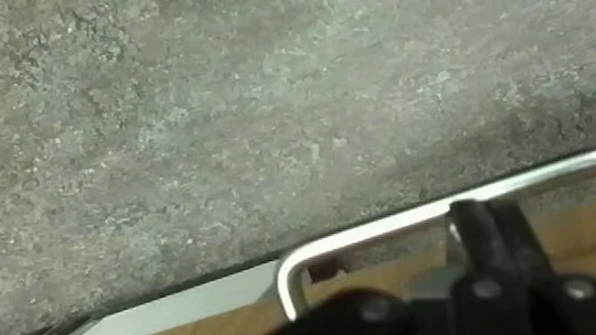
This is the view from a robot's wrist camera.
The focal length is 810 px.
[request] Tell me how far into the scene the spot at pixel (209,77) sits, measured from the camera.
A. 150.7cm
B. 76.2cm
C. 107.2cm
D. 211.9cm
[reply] C.
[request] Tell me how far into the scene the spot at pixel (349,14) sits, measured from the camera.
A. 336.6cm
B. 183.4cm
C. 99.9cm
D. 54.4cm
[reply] C.
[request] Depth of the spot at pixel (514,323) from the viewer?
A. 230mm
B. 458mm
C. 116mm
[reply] C.
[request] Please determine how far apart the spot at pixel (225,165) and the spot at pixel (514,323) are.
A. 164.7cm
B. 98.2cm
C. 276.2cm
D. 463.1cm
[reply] B.
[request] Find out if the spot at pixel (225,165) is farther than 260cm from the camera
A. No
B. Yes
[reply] A.
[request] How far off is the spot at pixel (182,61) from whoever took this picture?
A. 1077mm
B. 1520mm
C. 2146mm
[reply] A.
